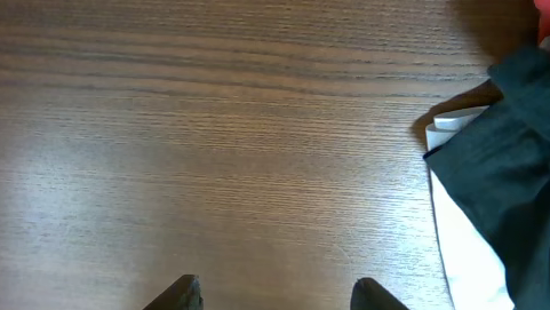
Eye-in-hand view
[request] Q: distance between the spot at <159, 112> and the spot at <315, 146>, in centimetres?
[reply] around 10.6 cm
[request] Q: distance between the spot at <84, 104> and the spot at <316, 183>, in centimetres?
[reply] around 16.7 cm
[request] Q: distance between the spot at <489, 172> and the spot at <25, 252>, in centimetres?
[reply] around 37.1 cm
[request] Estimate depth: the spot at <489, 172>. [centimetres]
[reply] around 22.5 cm
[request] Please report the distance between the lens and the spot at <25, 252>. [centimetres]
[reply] around 32.2 cm
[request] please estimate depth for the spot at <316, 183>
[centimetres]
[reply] around 26.0 cm
